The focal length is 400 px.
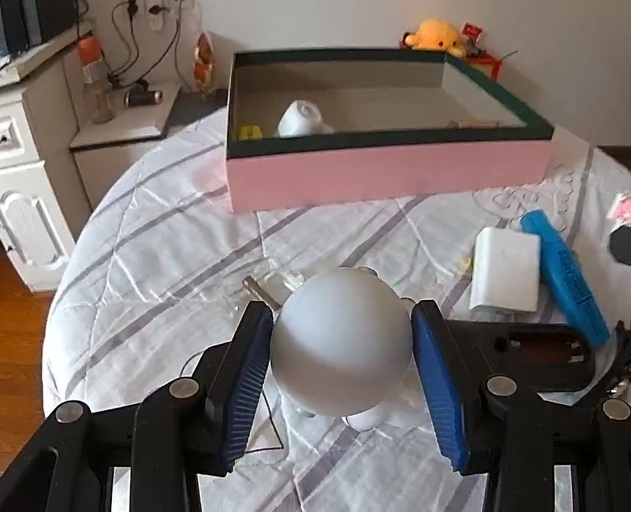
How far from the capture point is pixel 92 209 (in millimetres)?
1118

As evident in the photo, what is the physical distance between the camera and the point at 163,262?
0.248m

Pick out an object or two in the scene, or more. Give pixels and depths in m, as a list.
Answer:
- black case [527, 355]: 0.186 m
- blue case [563, 284]: 0.211 m
- white round-headed figurine [342, 341]: 0.102 m
- white charger block [503, 278]: 0.210 m
- quilted round table [167, 248]: 0.256 m

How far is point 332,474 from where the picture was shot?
15.6 cm

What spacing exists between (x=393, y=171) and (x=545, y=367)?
17.6 centimetres

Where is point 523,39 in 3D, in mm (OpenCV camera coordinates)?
(847, -867, 1287)

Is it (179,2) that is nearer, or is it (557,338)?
(557,338)

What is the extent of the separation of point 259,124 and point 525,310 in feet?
0.975

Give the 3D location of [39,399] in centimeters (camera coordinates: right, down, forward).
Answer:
(-75.0, 41.3, 84.5)

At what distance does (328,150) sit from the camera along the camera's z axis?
269mm

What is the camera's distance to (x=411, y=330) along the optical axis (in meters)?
0.109

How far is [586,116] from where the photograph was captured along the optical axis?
159.2 cm

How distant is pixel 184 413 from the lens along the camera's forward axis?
7.3cm

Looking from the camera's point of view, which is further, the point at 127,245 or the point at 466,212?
the point at 466,212

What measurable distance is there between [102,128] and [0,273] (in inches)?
28.35

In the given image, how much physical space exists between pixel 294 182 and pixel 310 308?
186 millimetres

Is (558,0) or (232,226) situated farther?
(558,0)

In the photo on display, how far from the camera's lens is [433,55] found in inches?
17.66
